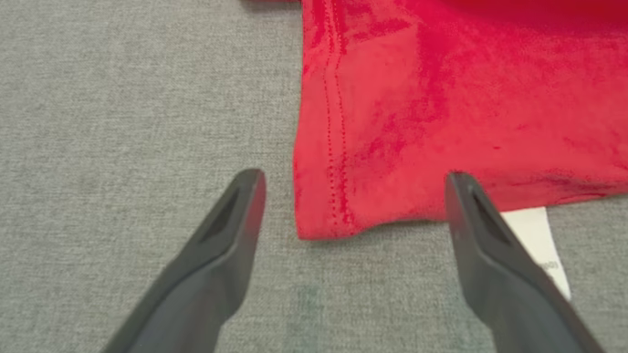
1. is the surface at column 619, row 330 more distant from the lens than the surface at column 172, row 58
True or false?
False
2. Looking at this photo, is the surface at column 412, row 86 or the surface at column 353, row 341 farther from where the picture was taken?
The surface at column 412, row 86
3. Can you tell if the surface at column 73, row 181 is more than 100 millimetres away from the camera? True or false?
True
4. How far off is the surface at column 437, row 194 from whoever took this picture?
146 millimetres
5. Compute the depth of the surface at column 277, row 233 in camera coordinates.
160 millimetres
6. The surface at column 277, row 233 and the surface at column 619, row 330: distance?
115 millimetres
